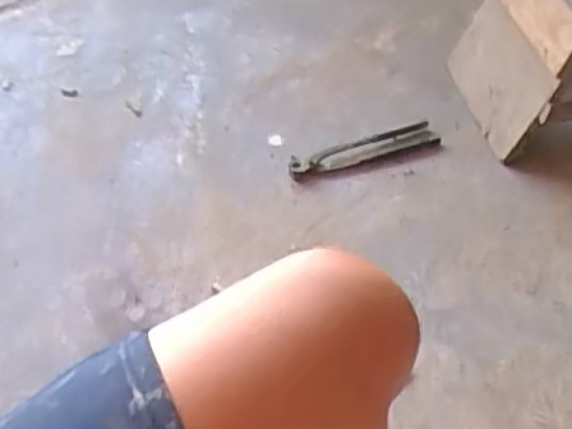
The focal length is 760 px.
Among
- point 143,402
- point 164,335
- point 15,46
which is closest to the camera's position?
point 143,402

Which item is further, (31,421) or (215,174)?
(215,174)

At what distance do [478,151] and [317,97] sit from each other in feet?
0.872

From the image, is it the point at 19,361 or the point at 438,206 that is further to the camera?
the point at 438,206

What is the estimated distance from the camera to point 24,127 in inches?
45.38

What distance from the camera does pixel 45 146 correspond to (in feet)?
3.693

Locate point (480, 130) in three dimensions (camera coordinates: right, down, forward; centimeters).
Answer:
(27.5, -11.8, 106.1)

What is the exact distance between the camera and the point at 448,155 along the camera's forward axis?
105.0 cm

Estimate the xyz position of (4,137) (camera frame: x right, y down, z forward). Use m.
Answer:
(-0.424, -0.116, 1.146)

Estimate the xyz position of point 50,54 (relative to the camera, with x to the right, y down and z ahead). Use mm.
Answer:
(-401, -273, 1293)

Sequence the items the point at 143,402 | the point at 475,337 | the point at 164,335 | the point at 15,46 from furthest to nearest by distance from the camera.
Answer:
the point at 15,46 → the point at 475,337 → the point at 164,335 → the point at 143,402

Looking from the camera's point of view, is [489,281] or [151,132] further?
[151,132]

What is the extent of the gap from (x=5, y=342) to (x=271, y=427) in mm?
576

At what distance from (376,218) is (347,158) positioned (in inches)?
4.50

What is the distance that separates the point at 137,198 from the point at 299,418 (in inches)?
27.00

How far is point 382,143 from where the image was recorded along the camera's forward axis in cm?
105.8

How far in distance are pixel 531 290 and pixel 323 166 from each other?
327 millimetres

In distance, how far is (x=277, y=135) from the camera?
1.085 m

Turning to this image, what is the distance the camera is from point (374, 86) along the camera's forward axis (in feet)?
3.785

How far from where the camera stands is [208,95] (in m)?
1.189

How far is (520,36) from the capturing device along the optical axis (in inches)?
38.71

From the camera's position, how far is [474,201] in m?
0.987

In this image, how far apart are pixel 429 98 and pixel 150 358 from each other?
783mm
